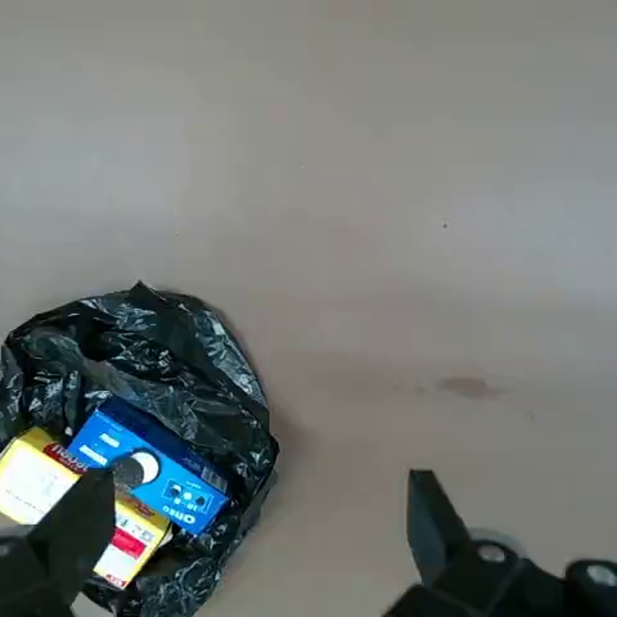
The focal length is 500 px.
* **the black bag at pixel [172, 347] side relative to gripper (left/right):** left
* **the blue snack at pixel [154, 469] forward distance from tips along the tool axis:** 367 mm
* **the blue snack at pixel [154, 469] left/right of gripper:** left
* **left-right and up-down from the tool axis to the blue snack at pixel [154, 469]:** 146 mm to the left, 166 mm down
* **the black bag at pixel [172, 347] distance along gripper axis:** 334 mm
